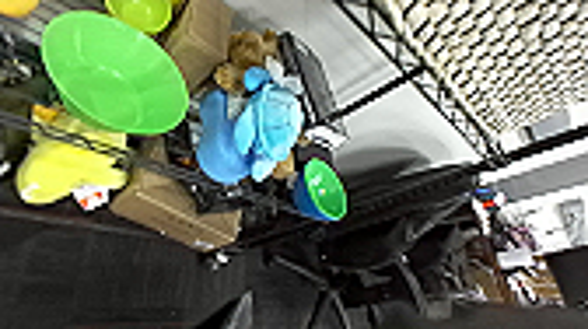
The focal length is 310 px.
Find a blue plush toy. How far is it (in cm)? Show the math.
Location: (246, 145)
Endpoints: (201, 166), (289, 91)
Apparent size = sqrt((289 - 201)^2 + (166 - 91)^2) = 116 px
Actual size: about 21.8 cm
Distance = focal length * actual size / apparent size = 310 * 21.8 / 116 = 58.3 cm
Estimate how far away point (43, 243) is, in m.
0.854
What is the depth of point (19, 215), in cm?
67.8
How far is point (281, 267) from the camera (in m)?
1.518
